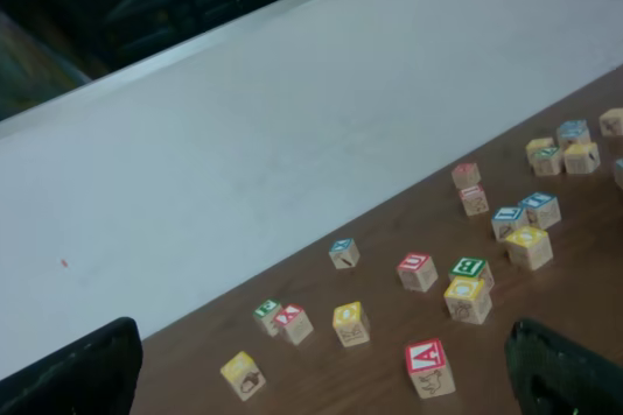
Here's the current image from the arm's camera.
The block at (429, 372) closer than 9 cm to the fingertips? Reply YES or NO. NO.
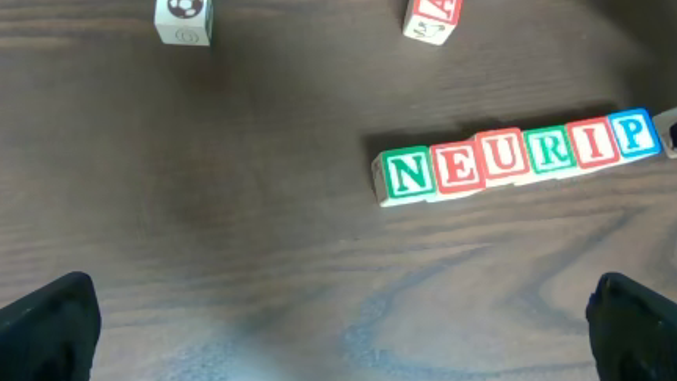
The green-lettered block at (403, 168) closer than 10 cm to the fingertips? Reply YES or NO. NO.
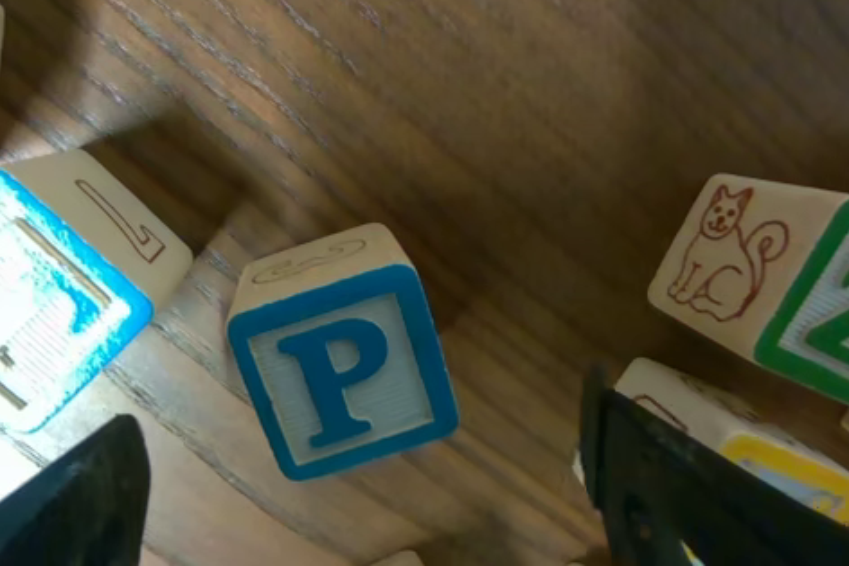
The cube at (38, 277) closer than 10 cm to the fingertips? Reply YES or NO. YES.
